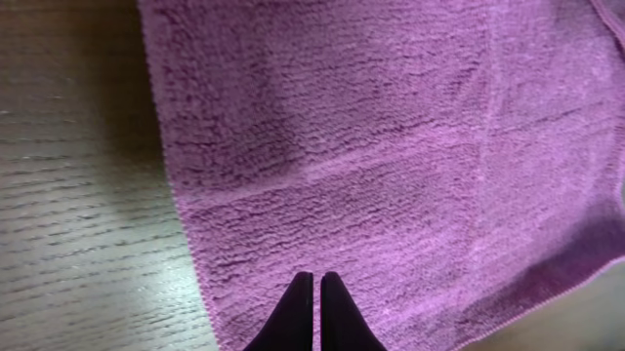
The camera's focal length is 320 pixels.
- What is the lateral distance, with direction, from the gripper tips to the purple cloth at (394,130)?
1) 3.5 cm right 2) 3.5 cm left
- 1
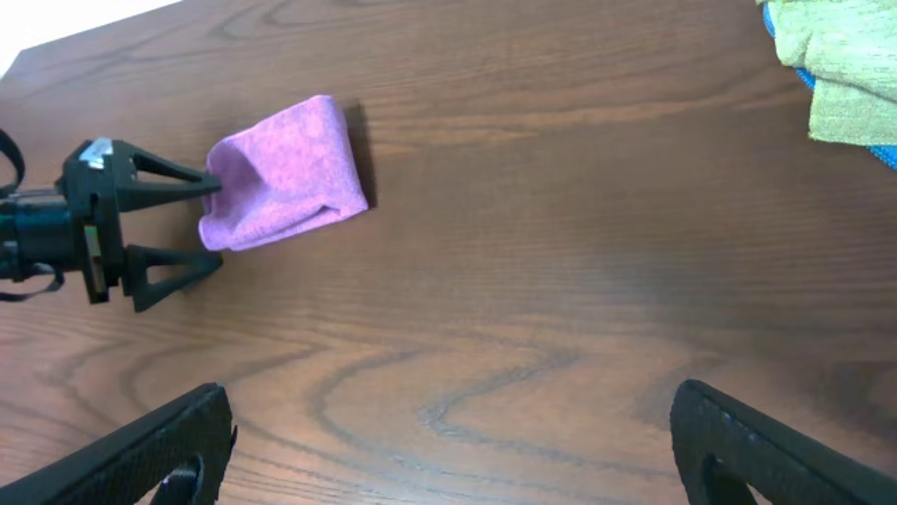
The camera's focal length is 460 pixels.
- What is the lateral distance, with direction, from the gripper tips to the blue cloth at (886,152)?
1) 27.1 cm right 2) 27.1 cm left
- 1
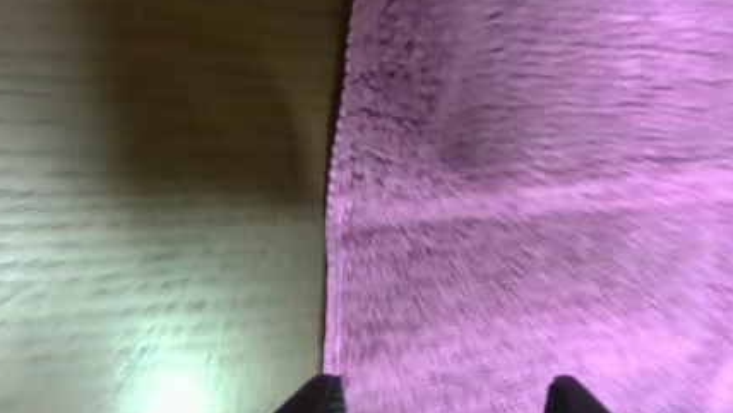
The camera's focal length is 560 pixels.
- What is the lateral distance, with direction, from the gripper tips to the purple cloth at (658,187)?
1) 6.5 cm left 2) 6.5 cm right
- 2
